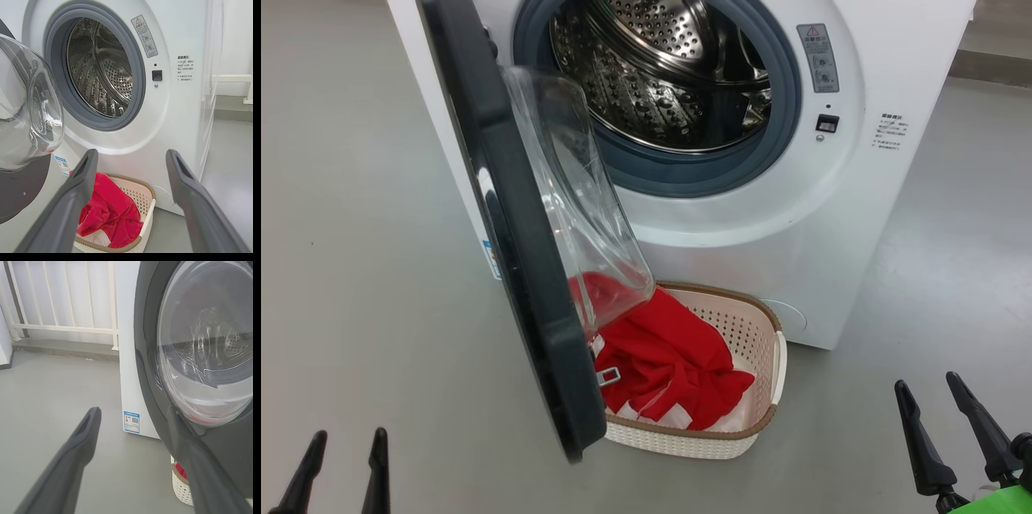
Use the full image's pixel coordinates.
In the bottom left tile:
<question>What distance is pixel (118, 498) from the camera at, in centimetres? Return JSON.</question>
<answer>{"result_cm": 54.4}</answer>
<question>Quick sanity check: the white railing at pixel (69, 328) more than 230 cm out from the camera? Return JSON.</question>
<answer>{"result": false}</answer>
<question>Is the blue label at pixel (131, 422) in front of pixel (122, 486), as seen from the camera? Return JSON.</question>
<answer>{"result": false}</answer>
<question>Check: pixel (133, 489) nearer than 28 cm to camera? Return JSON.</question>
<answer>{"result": false}</answer>
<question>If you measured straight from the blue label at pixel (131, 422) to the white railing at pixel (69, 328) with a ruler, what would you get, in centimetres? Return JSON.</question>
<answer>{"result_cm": 113.3}</answer>
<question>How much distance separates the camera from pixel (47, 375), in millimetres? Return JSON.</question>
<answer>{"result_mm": 1304}</answer>
